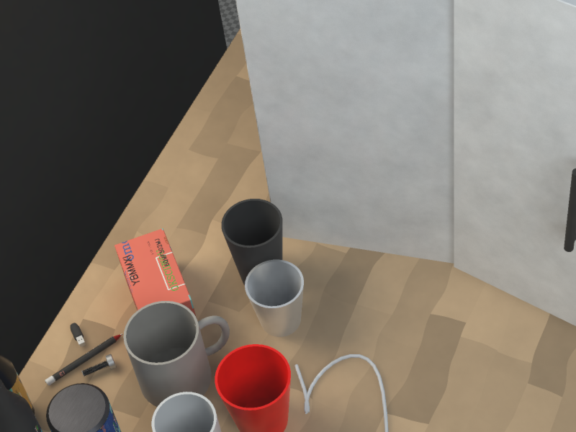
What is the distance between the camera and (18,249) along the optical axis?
2182 mm

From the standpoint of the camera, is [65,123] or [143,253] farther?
[65,123]

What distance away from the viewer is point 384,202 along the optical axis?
1.69 metres

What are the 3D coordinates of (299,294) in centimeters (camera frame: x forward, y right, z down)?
(164.4, 1.4, 9.6)

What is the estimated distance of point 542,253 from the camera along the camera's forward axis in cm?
160.1

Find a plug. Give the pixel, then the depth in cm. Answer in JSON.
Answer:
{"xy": [77, 334], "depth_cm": 172.4}

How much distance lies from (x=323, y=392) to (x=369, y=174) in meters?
0.27

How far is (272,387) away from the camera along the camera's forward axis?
1.63m

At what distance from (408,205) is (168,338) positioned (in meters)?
0.34

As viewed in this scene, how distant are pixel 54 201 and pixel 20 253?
112 millimetres

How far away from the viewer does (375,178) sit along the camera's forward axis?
1.65 metres

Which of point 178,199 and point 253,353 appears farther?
point 178,199

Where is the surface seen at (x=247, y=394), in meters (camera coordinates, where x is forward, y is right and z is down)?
(1.635, -0.050, 0.217)

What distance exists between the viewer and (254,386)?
5.350 ft

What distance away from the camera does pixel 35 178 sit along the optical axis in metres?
2.17

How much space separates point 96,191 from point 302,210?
73.1 cm

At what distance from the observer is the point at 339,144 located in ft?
5.31

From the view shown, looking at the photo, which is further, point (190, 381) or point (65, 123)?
point (65, 123)
